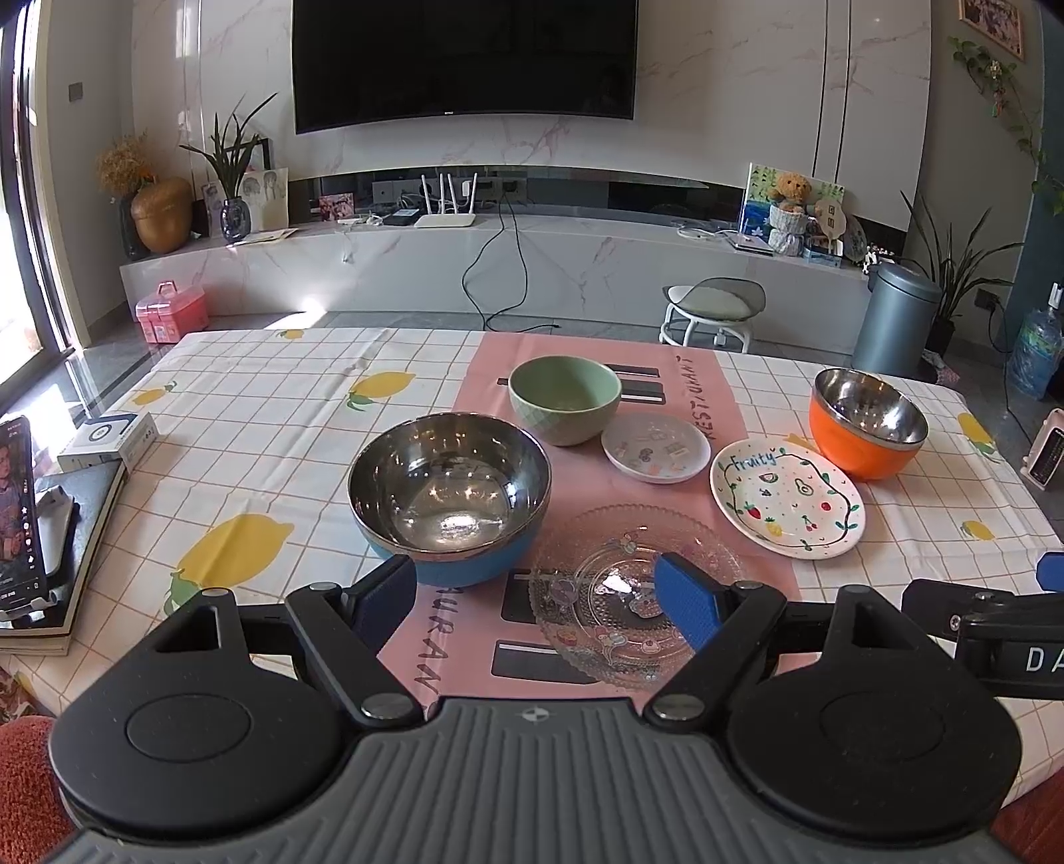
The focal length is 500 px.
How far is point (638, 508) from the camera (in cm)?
36.7
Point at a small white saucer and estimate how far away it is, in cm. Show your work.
Location: (656, 447)
Edge pixels: (601, 435), (709, 461)
Size in the image = √((709 - 601)² + (461 - 435)²) = 111 px
True size ≈ 9.7 cm
Distance from the camera = focal length · true size / size in the image = 500 · 9.7 / 111 = 43.7 cm
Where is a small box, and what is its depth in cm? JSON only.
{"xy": [110, 440], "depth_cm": 37.0}
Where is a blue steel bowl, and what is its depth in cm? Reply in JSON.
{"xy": [449, 507], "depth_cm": 31.9}
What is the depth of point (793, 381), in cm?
54.2
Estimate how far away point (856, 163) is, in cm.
130.2
